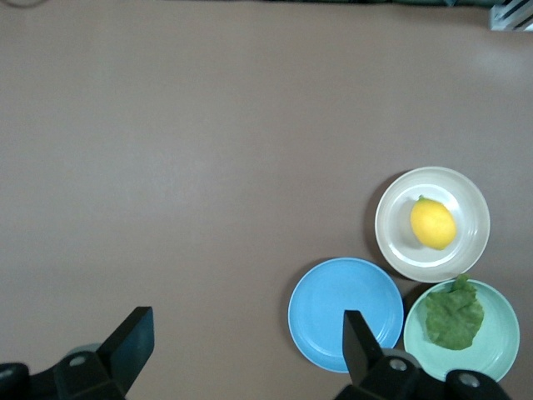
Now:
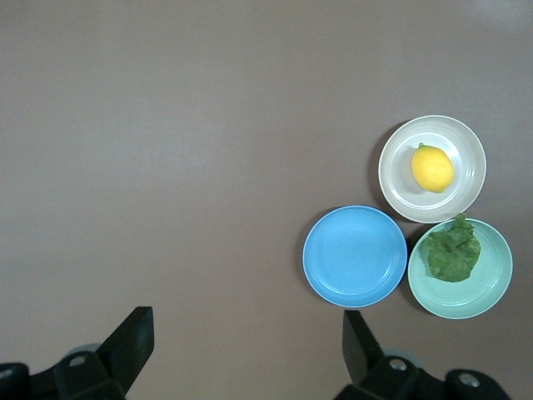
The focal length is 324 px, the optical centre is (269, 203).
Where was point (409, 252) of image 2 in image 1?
[405, 312]
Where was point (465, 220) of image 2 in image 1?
[467, 281]
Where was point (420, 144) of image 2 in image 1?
[420, 196]
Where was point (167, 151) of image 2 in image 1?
[150, 185]
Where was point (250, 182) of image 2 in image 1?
[236, 224]
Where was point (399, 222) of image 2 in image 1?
[395, 279]
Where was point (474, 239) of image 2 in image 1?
[476, 303]
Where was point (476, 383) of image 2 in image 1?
on the gripper
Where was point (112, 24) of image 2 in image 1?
[107, 52]
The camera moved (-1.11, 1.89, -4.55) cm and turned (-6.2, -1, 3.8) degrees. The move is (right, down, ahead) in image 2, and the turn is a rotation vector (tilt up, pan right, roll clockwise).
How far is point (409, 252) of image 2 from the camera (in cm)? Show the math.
Match in image 1: (405, 312)
Lens distortion: small
Without the rotation = (405, 312) rotated by (6.2, 1, -3.8) degrees = (413, 266)
Disparity in y = 266 − 252 = 14 px
Pixels from centre = 266 − 203 = 63 px
Depth = (focal length × move down − pixels from centre × move ahead) / disparity = (324 × 1.89 − 63 × (-4.55)) / 14 = (612.36 − (-286.65)) / 14 = 899.01 / 14 = 64.2 cm
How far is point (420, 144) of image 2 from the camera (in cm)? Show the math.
Match in image 1: (420, 196)
Lens distortion: small
Without the rotation = (420, 196) rotated by (6.2, 1, -3.8) degrees = (427, 150)
Disparity in x = 427 − 420 = 7 px, too small to triangulate
Estimated depth ≈ 58.2 cm
